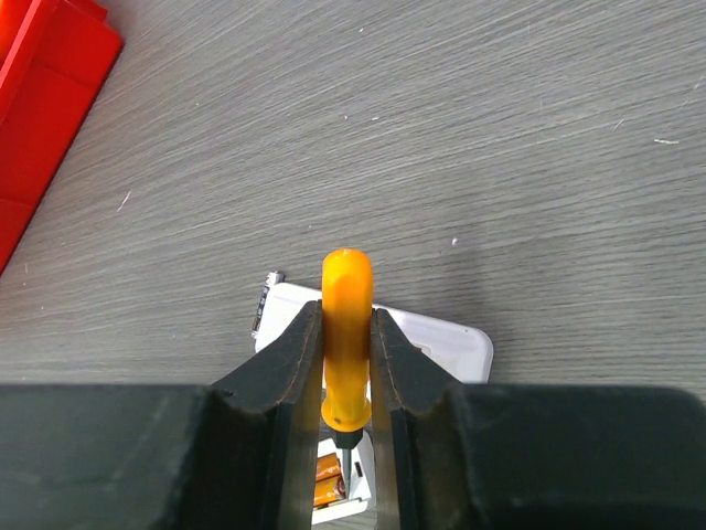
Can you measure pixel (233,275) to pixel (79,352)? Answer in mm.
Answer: around 198 mm
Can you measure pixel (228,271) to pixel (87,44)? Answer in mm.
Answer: around 286 mm
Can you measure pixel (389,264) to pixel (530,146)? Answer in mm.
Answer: around 90 mm
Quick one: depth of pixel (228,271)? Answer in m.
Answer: around 0.297 m
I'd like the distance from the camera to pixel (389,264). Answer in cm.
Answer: around 23.2 cm
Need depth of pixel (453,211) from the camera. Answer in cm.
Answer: around 21.8 cm
